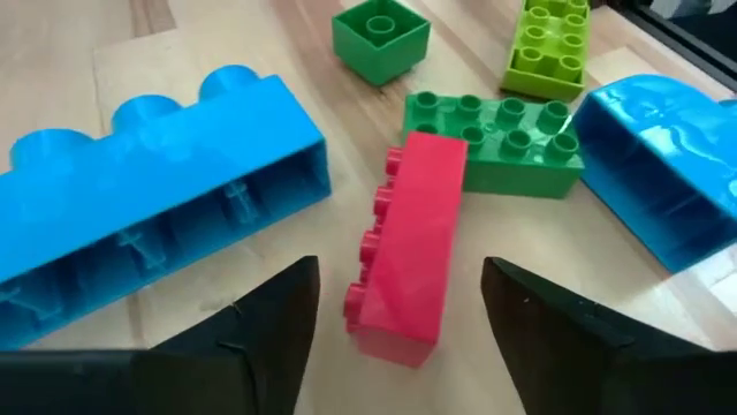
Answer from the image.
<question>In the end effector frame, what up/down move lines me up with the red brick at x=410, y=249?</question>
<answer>Up 0.012 metres.</answer>
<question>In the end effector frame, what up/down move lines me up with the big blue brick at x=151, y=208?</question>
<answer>Up 0.021 metres.</answer>
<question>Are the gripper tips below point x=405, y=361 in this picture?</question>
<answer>No.</answer>
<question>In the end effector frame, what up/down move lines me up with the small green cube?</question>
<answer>Up 0.070 metres.</answer>
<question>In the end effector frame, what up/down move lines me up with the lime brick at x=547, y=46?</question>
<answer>Up 0.068 metres.</answer>
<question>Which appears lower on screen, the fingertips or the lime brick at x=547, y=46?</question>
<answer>The fingertips.</answer>
